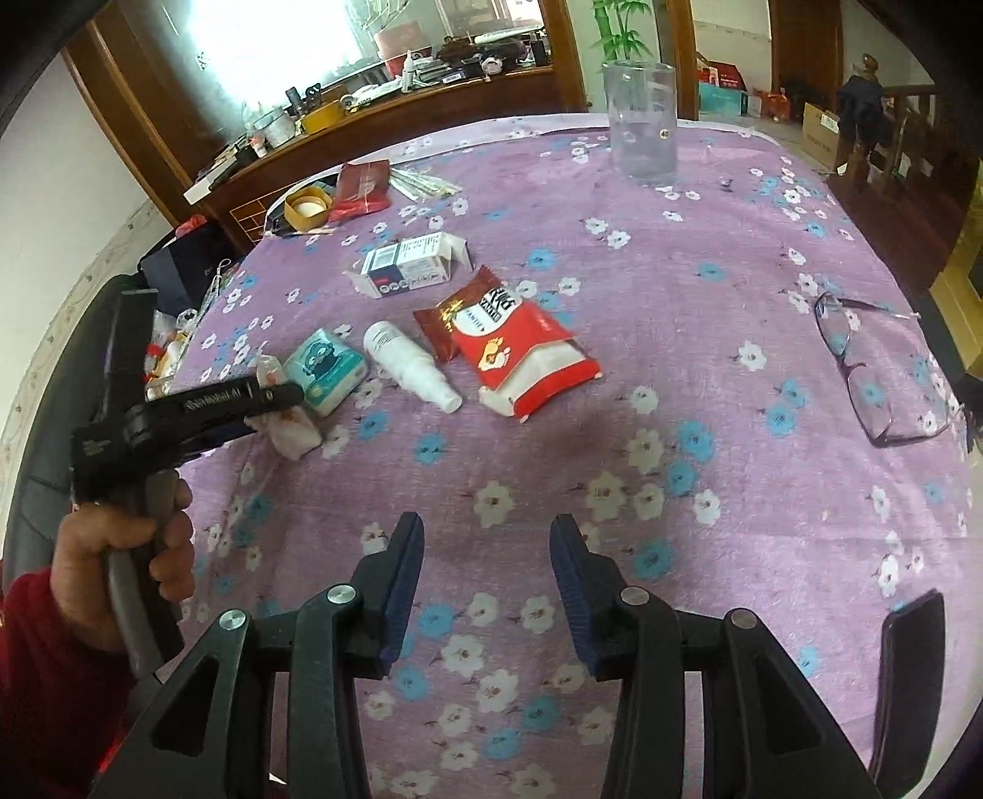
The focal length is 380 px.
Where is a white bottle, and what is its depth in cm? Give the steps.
Pixel: (391, 348)
Opposite edges: (398, 383), (428, 353)
Size in pixels = √((428 - 398)² + (383 - 353)²) = 42 px
Real size ≈ 2.9 cm
Depth = focal length × real size / size in pixels = 380 × 2.9 / 42 = 26.2 cm
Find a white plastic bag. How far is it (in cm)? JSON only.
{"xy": [292, 431], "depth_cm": 25.0}
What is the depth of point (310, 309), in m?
0.359
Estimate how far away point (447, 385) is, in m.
0.242
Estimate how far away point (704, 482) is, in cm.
18.8
